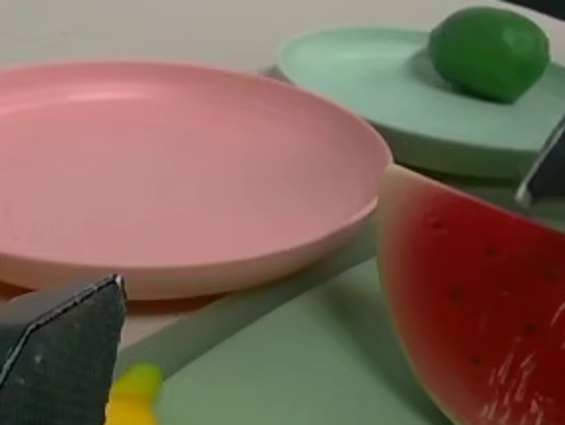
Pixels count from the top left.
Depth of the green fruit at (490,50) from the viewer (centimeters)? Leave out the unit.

45.5

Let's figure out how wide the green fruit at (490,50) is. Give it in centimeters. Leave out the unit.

6.8

